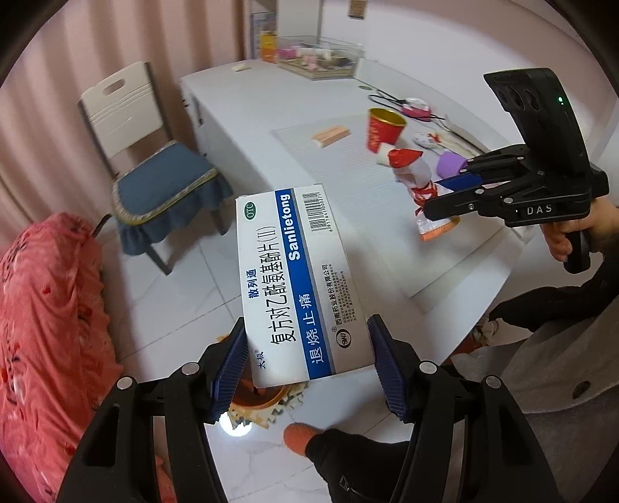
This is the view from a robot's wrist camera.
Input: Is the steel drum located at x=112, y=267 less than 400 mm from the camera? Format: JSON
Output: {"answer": null}
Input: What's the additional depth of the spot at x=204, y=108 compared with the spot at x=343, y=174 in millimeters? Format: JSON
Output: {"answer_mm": 150}
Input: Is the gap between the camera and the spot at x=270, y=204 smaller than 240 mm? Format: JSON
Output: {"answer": true}
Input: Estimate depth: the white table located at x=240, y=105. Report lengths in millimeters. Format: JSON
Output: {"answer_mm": 510}
